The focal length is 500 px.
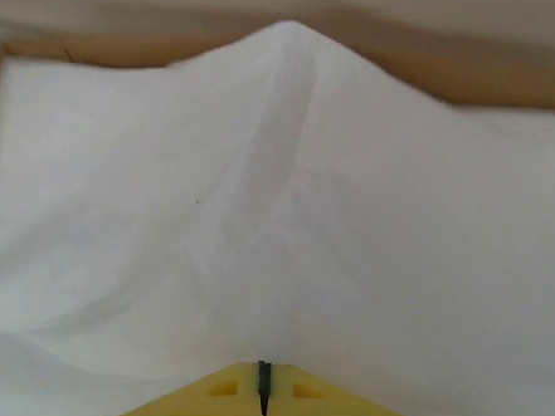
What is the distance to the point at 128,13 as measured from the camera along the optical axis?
0.722 ft

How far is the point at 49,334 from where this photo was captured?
142 mm

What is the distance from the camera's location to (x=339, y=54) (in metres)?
0.160

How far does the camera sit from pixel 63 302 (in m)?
0.145

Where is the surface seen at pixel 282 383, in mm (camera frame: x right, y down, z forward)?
(1, 29, 82)

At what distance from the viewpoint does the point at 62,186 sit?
0.156 metres

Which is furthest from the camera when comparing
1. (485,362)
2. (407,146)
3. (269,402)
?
(407,146)

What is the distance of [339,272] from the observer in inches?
5.57

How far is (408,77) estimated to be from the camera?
168 millimetres

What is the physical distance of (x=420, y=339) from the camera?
0.451ft

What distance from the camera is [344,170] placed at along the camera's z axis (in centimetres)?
15.1

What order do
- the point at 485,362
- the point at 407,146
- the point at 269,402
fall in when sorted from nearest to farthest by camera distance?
the point at 269,402
the point at 485,362
the point at 407,146

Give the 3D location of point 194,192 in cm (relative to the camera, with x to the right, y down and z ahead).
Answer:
(-2.6, -0.5, 15.5)

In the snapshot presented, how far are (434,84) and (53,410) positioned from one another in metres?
0.155

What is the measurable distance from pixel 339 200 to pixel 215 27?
111 mm

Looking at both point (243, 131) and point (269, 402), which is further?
point (243, 131)

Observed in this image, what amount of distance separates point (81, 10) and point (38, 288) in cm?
14.3

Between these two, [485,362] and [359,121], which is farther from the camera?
[359,121]

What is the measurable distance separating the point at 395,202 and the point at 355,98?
1.41 inches

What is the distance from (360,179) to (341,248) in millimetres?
22

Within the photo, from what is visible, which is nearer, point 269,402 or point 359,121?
point 269,402

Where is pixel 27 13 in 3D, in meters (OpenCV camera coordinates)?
(-0.124, -0.096, 0.239)

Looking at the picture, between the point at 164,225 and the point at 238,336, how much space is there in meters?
0.042
